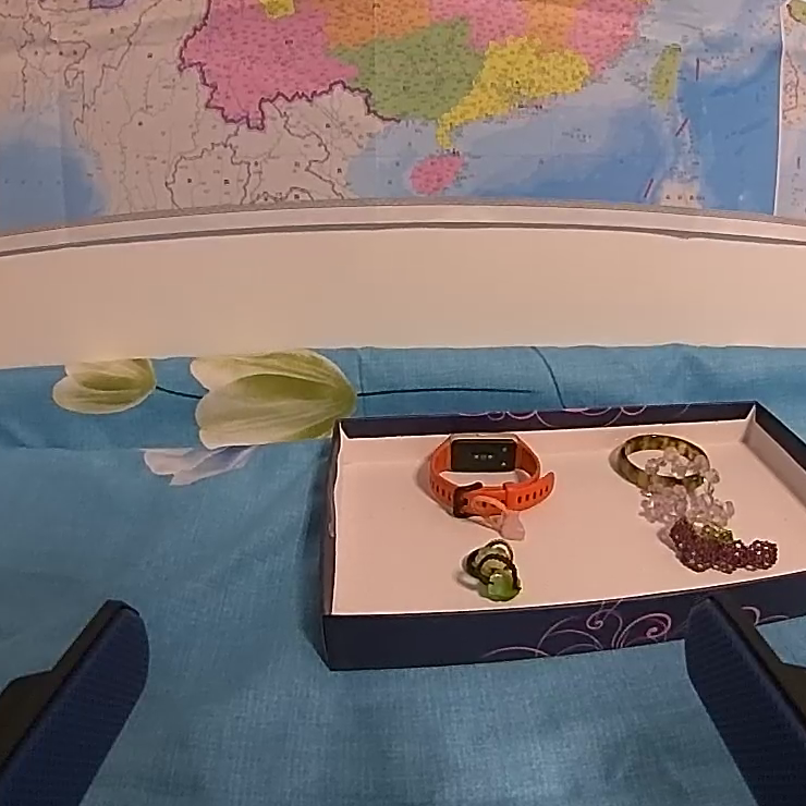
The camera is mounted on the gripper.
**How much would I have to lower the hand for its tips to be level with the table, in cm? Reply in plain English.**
I'd estimate 12.3 cm.

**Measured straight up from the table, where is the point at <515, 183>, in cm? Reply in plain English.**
Its height is 16.4 cm.

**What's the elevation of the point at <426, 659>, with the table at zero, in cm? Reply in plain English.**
It's 0.0 cm up.

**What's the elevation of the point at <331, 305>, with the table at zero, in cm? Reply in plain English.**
Its height is 7.4 cm.

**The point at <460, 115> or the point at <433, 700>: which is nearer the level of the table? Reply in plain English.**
The point at <433, 700> is lower.

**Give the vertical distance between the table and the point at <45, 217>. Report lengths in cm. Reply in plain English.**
Its height is 15.8 cm.

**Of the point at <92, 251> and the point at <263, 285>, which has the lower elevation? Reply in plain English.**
The point at <263, 285> is lower.

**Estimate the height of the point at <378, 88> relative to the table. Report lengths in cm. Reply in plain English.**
It's 23.3 cm up.

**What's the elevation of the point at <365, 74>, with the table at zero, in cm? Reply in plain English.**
Its height is 24.4 cm.

